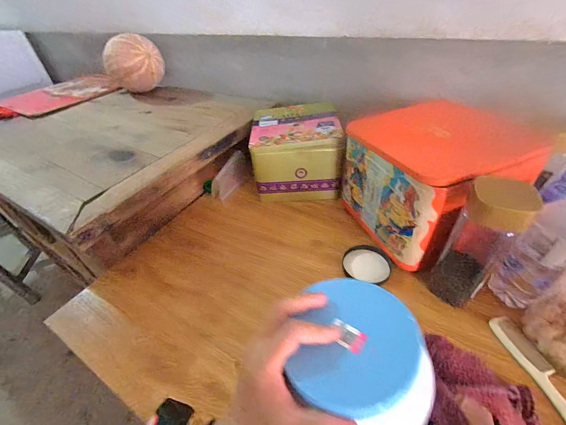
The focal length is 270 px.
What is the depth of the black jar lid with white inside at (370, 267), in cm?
49.2
